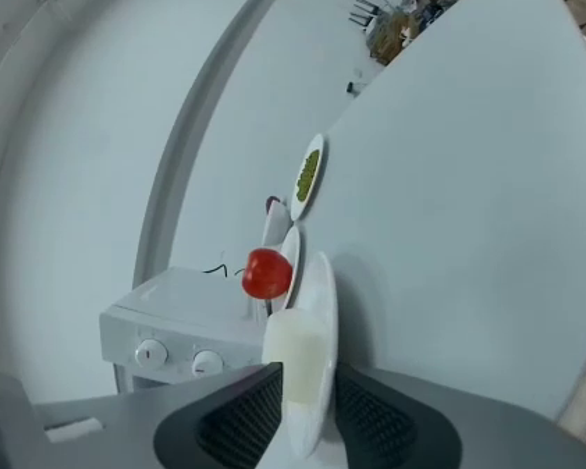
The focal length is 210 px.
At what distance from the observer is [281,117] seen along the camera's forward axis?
147.9cm

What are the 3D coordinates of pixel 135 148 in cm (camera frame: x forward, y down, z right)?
(112.8, -55.8, -97.7)

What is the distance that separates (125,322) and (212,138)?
4.736 feet

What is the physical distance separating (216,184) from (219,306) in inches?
47.33

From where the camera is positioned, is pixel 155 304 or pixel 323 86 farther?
pixel 323 86

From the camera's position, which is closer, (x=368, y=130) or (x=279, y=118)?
(x=368, y=130)

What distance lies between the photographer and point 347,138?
244mm

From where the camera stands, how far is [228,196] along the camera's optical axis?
140.0cm

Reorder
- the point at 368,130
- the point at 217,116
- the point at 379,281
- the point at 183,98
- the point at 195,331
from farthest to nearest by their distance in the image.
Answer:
1. the point at 217,116
2. the point at 183,98
3. the point at 195,331
4. the point at 368,130
5. the point at 379,281

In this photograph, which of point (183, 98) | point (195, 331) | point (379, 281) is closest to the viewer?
point (379, 281)

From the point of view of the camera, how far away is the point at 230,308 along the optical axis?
353 millimetres

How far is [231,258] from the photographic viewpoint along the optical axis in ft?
4.57

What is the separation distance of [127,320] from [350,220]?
0.29m

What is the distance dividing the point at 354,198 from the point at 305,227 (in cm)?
14.6

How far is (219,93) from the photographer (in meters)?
1.39

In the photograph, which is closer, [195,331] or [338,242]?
[338,242]

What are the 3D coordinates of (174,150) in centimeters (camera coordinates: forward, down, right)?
(131.3, -57.8, -80.0)

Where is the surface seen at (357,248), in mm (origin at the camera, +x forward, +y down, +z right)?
(166, 11, 52)

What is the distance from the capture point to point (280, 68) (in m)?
1.48

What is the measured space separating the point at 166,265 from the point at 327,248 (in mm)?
1414

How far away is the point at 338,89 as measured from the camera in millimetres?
1576

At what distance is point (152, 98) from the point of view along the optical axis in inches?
45.15

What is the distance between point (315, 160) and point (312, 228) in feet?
0.39
